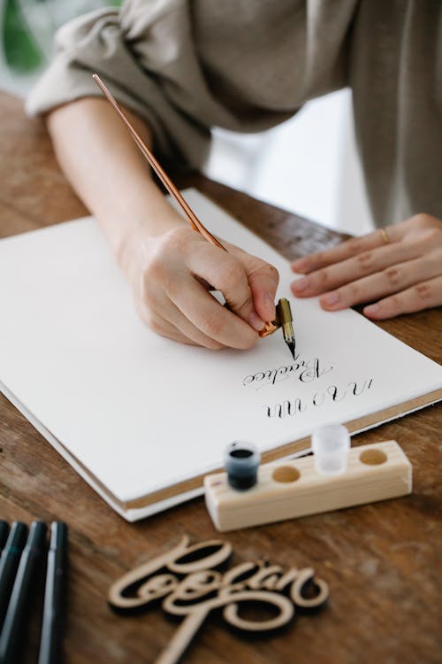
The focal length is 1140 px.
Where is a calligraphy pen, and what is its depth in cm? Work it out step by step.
Pixel: (195, 222)
Edges: (92, 76), (293, 355)
Apparent size = √((293 − 92)² + (355 − 76)²) = 344 px
Physical size ≈ 23.9 cm
Distance from the camera = focal length × physical size ÷ apparent size = 1140 × 23.9 ÷ 344 = 79.2 cm
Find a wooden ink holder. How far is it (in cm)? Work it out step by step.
Pixel: (310, 488)
Edges: (208, 507), (411, 468)
Apparent size = √((411 − 208)² + (507 − 468)²) = 207 px
Physical size ≈ 12.0 cm
Distance from the camera = focal length × physical size ÷ apparent size = 1140 × 12.0 ÷ 207 = 66.1 cm
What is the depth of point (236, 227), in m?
0.926
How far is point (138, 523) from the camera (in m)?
0.659
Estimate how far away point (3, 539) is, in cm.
64.0
